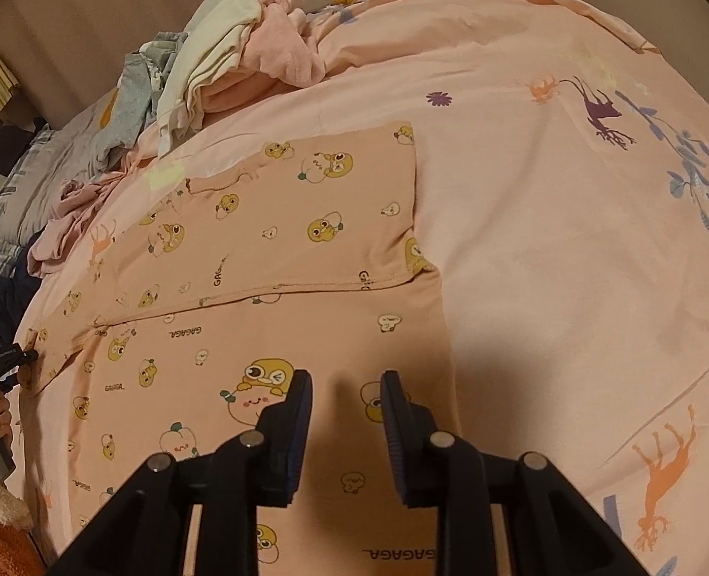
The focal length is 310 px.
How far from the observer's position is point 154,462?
0.203ft

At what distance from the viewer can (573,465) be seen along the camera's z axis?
0.350 ft

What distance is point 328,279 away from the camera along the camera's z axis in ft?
0.63

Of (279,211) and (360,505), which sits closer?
(360,505)

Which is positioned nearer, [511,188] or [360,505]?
[360,505]

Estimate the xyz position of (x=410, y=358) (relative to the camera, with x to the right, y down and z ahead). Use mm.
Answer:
(29, 36, 157)

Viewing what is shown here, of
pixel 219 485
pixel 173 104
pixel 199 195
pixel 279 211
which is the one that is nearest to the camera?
pixel 219 485

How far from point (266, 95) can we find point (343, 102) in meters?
0.13

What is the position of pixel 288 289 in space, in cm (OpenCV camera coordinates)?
(-4.3, 0.0, 19.8)

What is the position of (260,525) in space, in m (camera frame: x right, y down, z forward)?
(-0.051, 0.129, 0.128)

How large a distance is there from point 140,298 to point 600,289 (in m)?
0.36

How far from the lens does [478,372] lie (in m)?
0.15

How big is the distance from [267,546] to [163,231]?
298mm

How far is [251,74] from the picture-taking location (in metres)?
0.31

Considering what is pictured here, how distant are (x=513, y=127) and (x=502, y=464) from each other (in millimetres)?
266

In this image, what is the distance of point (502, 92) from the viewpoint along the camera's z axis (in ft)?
0.83

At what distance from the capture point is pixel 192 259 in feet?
0.80

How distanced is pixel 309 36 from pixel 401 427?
1.604ft

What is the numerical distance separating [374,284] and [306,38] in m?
0.40

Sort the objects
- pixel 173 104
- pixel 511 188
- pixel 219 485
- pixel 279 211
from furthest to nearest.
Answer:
pixel 173 104, pixel 279 211, pixel 511 188, pixel 219 485

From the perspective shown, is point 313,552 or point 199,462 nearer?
point 199,462

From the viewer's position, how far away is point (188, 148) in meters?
0.34

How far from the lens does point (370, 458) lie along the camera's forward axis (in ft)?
0.45
